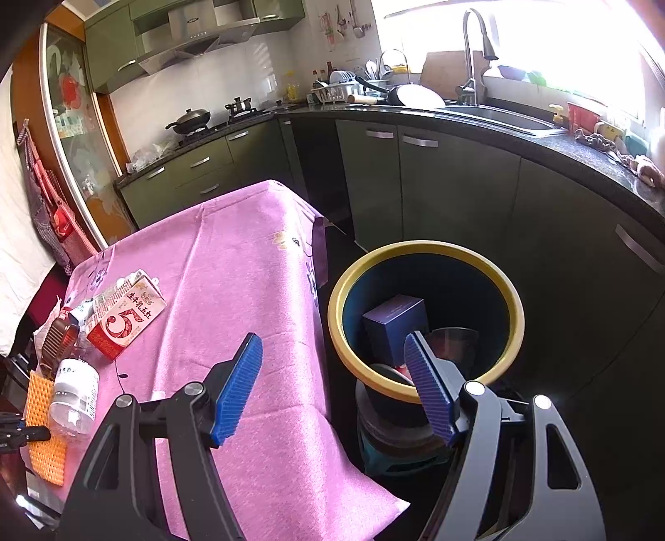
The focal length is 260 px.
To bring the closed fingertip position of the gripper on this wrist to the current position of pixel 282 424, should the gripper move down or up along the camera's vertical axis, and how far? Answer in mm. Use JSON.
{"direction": "down", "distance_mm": 72}

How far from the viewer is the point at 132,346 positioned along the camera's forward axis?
0.788ft

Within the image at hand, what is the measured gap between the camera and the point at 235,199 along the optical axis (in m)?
0.451

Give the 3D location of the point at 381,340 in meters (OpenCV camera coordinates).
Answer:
(0.074, 0.094, 0.353)

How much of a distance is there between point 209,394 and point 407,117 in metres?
0.762

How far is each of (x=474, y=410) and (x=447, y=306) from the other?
0.341 m

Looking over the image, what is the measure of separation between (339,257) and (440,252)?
1.074m

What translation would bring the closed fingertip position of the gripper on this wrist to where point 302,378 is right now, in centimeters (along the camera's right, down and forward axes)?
(-2.2, 4.5, 6.0)

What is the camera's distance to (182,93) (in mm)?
1508

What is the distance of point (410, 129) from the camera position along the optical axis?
62.4 centimetres

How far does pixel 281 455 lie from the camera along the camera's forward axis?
14.2cm

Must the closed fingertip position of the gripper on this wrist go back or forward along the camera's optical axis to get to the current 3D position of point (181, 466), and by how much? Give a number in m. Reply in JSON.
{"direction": "back", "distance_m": 0.088}

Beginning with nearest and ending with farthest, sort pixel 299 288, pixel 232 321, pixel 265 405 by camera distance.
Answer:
1. pixel 265 405
2. pixel 232 321
3. pixel 299 288

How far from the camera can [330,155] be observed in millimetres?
1172

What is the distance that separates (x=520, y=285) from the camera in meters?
0.510

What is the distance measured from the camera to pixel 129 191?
53.18 inches

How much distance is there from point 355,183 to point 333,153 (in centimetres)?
20.2

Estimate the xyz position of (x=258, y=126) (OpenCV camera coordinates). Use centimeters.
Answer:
(-51.8, -107.5, 158.9)

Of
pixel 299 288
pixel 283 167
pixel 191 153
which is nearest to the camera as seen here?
pixel 299 288

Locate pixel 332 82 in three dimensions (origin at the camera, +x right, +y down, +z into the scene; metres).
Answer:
(0.016, -1.305, 1.381)

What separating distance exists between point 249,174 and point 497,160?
171.7 centimetres

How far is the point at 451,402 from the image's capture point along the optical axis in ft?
0.225

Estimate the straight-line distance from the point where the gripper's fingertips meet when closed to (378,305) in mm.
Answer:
269

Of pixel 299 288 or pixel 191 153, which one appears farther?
pixel 191 153

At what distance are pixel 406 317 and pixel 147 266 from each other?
1.462 ft

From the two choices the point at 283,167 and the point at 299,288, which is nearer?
the point at 299,288

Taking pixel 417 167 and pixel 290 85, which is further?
pixel 290 85
